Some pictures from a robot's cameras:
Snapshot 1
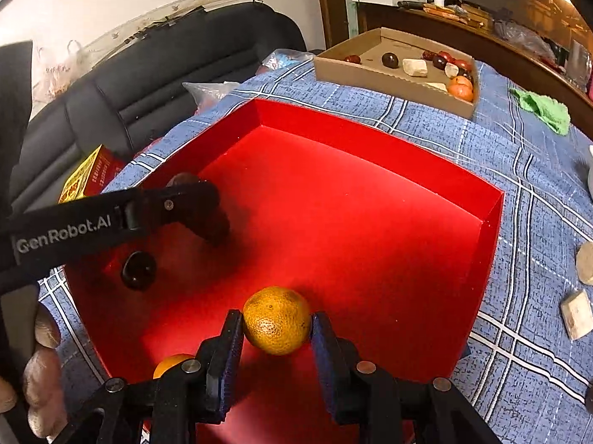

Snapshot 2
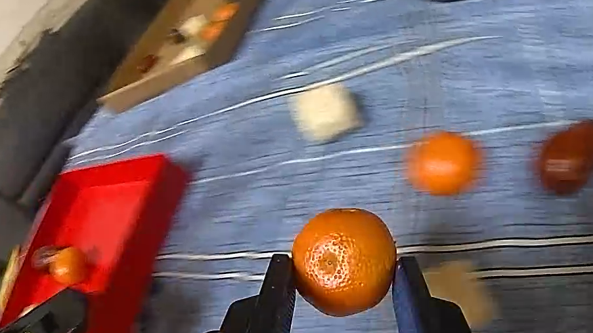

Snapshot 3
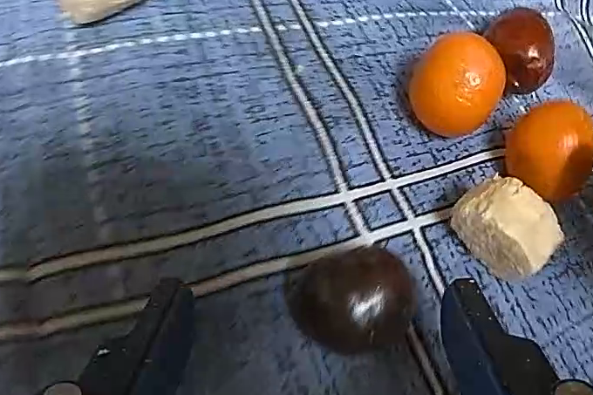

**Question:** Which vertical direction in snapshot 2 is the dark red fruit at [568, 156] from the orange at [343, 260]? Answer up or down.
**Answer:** Up.

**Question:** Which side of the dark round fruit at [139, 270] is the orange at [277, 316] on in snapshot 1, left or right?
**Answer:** Right.

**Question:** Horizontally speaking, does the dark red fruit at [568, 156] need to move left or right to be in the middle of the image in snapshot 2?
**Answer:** Left.

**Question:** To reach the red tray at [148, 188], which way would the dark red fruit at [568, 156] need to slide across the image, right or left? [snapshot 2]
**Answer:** Left.

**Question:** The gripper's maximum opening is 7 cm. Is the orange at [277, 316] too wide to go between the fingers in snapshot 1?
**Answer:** No.

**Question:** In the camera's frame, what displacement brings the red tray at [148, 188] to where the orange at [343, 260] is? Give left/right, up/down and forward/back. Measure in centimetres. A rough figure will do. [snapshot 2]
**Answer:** Right 15 cm / down 1 cm / back 18 cm.

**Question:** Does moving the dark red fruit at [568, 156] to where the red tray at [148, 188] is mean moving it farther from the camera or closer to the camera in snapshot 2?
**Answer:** Farther.

